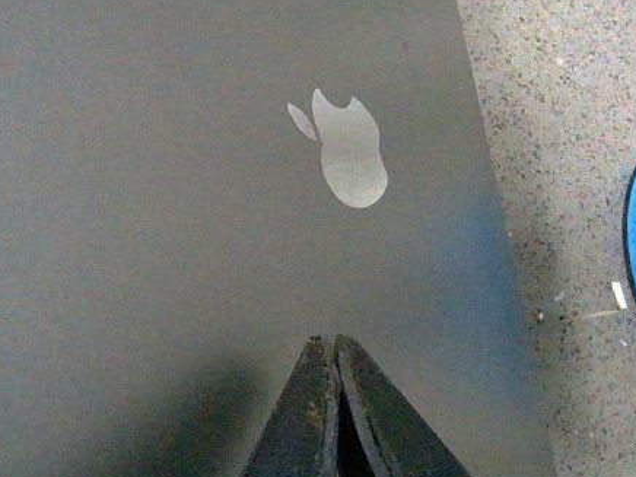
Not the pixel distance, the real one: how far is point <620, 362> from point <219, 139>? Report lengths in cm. 18.6 cm
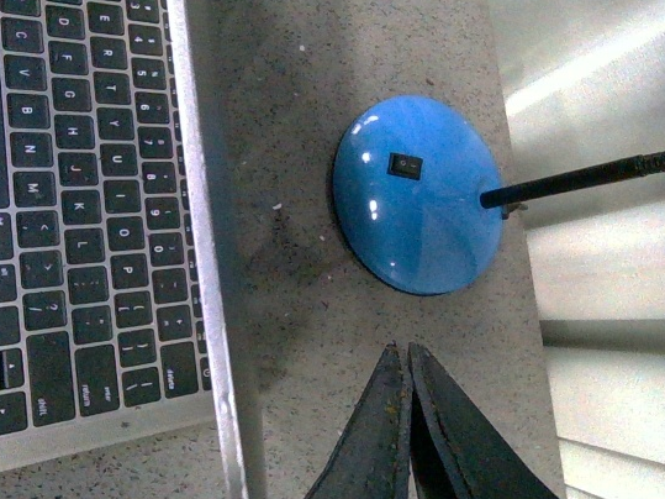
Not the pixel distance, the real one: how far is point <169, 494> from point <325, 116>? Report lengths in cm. 23.7 cm
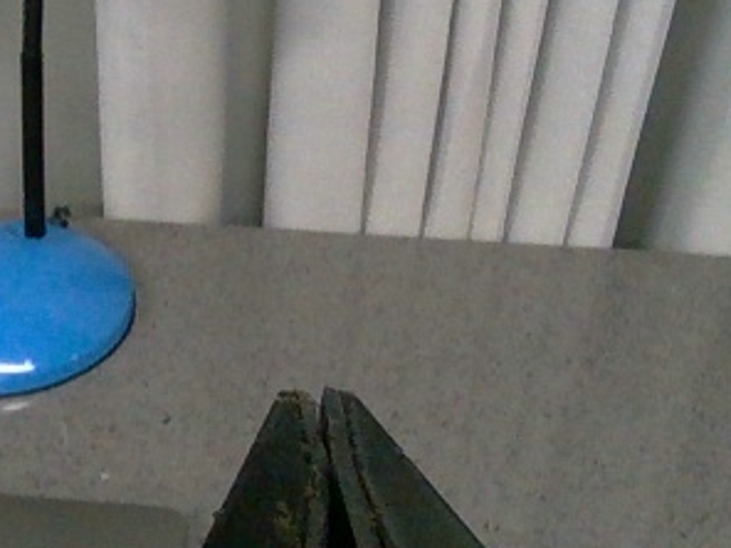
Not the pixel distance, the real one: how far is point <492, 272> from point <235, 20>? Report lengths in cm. 21.0 cm
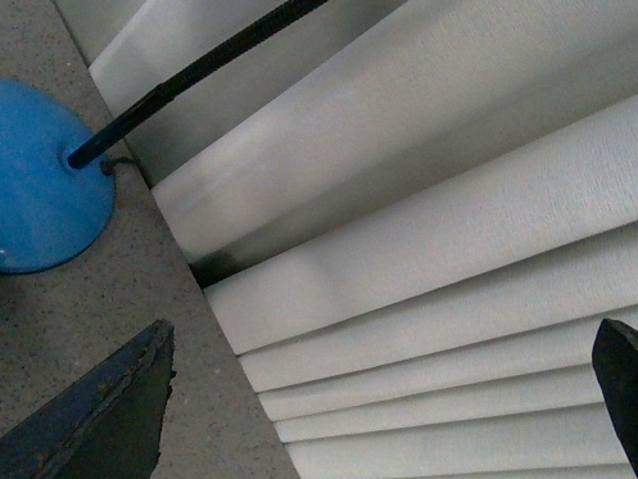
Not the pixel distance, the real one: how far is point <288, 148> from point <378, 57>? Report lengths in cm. 8.7 cm
